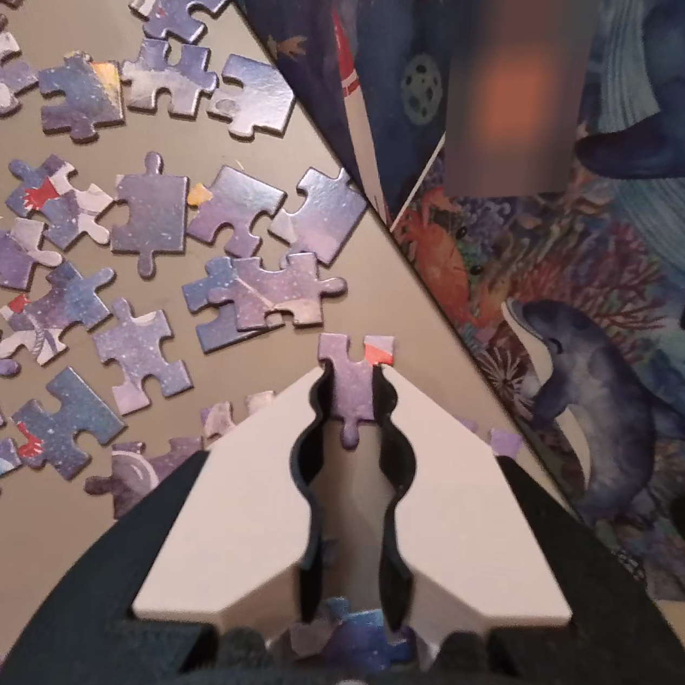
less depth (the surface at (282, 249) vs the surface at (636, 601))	The surface at (636, 601).
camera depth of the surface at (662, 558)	11.6cm.
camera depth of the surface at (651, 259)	9.8cm.
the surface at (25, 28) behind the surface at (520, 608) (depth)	14.3cm.
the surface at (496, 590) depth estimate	6.1cm.
